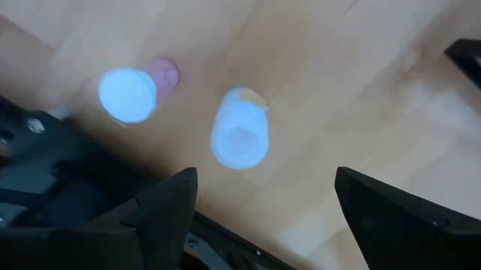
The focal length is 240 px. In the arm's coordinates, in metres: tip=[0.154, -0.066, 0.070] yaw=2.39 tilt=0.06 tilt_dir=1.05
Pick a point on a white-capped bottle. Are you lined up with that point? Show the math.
White-capped bottle: pixel (240, 138)
Spot straight below the gripper: (261, 154)
Offset right in the picture ≈ -0.011 m
Offset up in the picture ≈ 0.010 m
Picture right, in the arm's axes = (cos(yaw), sin(yaw)) = (cos(2.39), sin(2.39)) = (-0.731, 0.683)
Picture up, in the arm's axes = (-sin(yaw), cos(yaw)) = (-0.683, -0.731)
Move = offset right · picture right + offset up · picture up = -0.011 · (-0.731, 0.683) + 0.010 · (-0.683, -0.731) = (0.001, -0.015) m
Goal = tip + move = (0.154, -0.066) + (0.001, -0.015) = (0.155, -0.081) m
Distance to move = √(0.001² + (-0.015)²) = 0.015 m
Lined up (within 0.02 m)? 0.015 < 0.02, so yes
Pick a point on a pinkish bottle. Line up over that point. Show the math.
Pinkish bottle: pixel (129, 94)
Spot straight below the gripper: (261, 154)
Offset right in the picture ≈ -0.065 m
Offset up in the picture ≈ 0.033 m
Picture right, in the arm's axes = (cos(yaw), sin(yaw)) = (cos(2.39), sin(2.39)) = (-0.731, 0.683)
Picture up, in the arm's axes = (-sin(yaw), cos(yaw)) = (-0.683, -0.731)
Move = offset right · picture right + offset up · picture up = -0.065 · (-0.731, 0.683) + 0.033 · (-0.683, -0.731) = (0.025, -0.069) m
Goal = tip + move = (0.154, -0.066) + (0.025, -0.069) = (0.179, -0.135) m
Distance to move = √(0.025² + (-0.069)²) = 0.073 m
Lined up already (within 0.02 m)? 0.073 ≥ 0.02, so no
